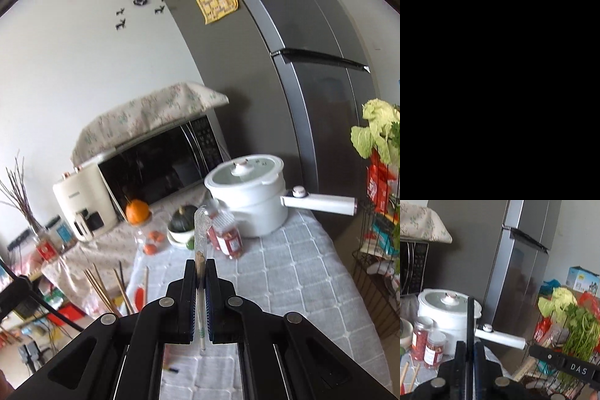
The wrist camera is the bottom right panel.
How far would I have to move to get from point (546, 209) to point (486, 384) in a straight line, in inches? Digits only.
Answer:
45
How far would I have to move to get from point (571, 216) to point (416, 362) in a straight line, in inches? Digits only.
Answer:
123
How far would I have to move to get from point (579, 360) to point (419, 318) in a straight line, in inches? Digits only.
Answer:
19
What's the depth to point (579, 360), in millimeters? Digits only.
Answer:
162
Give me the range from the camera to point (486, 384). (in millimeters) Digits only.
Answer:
77
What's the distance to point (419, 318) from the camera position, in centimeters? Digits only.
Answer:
52
